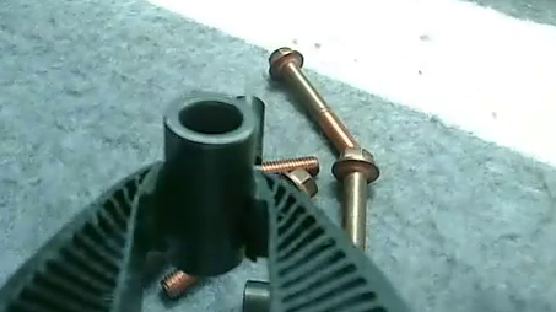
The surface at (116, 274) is 0.123m above the floor.
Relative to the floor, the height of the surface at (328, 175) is 0.000m.
